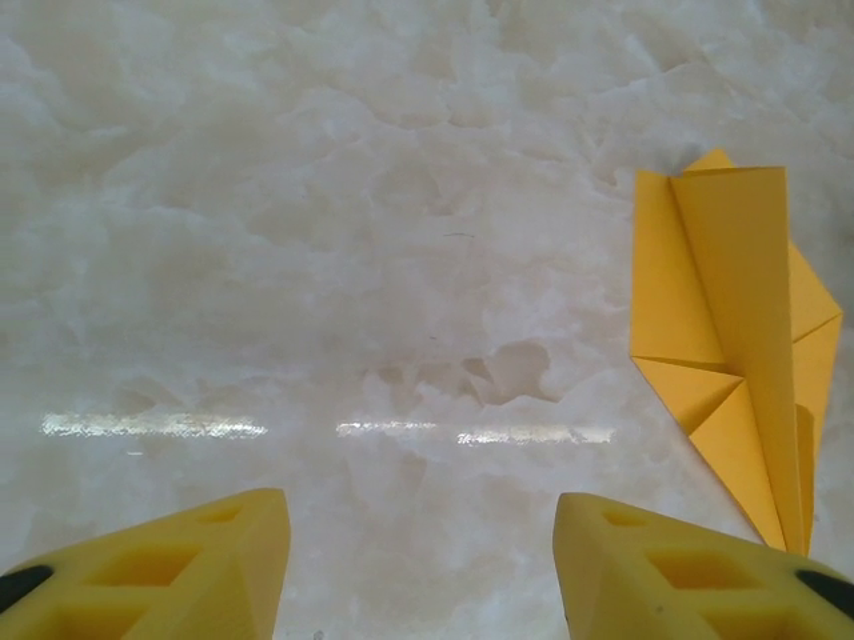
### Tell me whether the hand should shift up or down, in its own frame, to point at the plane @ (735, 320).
down

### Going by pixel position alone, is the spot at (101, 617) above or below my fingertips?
below

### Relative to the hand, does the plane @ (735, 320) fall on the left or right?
right

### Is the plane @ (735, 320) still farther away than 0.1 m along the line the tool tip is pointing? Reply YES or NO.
YES

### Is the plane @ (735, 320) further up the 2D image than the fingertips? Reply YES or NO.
YES

